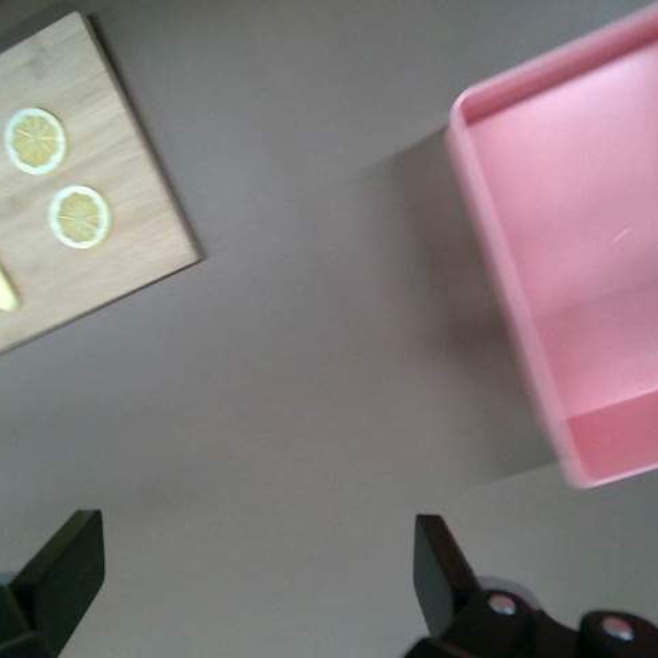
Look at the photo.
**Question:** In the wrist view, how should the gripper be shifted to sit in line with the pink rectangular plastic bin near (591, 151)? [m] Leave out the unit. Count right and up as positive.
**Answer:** (0.268, 0.180)

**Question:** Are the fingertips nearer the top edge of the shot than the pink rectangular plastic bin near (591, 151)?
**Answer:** no

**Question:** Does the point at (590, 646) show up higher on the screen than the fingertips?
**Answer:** no

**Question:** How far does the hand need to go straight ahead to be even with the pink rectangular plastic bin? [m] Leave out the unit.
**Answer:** 0.313

